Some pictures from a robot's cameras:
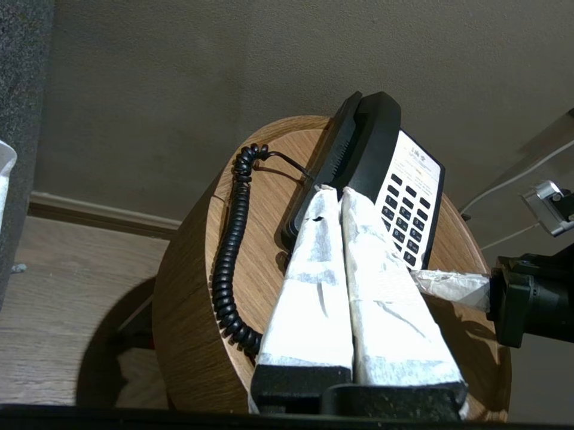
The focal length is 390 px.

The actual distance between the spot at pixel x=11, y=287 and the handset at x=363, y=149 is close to 0.719 m.
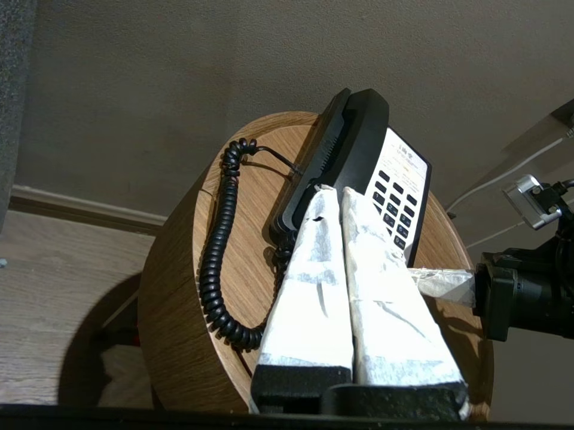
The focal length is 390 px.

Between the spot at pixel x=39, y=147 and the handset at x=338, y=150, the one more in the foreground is the handset at x=338, y=150.
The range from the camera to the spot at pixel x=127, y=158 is 0.703 m.
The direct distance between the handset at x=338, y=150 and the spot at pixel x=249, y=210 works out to 0.114 m.
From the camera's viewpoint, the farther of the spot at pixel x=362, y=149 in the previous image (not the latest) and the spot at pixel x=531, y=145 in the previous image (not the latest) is the spot at pixel x=531, y=145 in the previous image (not the latest).
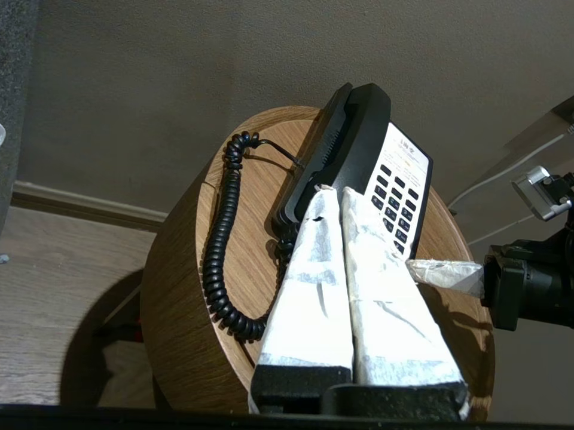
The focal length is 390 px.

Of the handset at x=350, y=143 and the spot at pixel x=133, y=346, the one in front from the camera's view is the handset at x=350, y=143.
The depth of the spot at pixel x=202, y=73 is 0.556 m.
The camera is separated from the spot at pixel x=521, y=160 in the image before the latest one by 0.776 m.
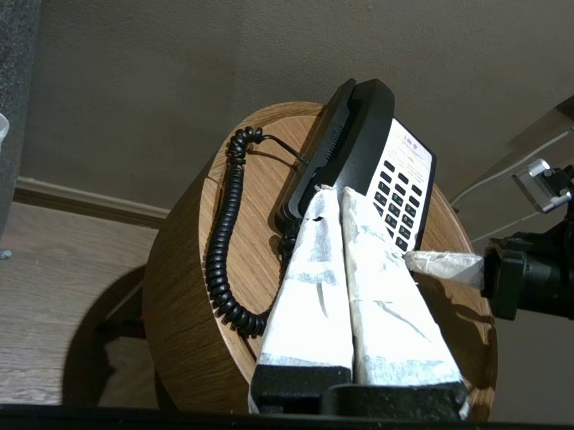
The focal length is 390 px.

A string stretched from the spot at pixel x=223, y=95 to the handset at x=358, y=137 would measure 0.286 m.
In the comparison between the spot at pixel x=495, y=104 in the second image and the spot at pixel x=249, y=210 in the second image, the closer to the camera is the spot at pixel x=249, y=210 in the second image.
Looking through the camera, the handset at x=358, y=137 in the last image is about 0.395 m away.
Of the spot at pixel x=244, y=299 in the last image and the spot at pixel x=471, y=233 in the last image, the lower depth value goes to the spot at pixel x=244, y=299 in the last image.
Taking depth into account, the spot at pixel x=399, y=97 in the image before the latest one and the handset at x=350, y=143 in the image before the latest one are 0.273 m apart.
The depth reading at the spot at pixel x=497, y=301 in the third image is 0.321 m.
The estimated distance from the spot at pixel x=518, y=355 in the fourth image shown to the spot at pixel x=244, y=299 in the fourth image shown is 0.972 m.
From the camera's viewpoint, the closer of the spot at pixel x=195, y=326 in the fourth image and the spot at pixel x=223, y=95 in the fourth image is the spot at pixel x=195, y=326 in the fourth image.
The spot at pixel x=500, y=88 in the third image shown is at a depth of 0.606 m.
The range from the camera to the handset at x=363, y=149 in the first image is 0.385 m.
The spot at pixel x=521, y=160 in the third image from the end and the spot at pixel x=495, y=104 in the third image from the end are 0.212 m apart.
